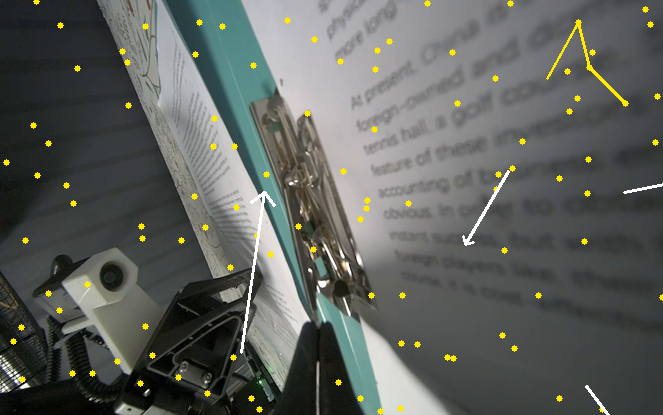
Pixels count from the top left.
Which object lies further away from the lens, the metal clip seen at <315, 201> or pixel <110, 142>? pixel <110, 142>
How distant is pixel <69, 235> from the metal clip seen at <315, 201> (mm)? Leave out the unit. 631
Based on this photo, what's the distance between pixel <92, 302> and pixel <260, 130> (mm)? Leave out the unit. 182
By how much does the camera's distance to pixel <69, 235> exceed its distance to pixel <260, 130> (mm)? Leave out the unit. 380
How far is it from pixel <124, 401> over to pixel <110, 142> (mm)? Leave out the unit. 507
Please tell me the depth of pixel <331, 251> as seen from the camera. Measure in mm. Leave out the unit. 93
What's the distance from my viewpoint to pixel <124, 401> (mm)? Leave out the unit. 158
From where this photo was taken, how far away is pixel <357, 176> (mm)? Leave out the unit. 67
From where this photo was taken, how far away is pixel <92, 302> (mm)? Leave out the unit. 163
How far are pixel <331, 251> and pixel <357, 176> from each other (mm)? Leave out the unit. 37
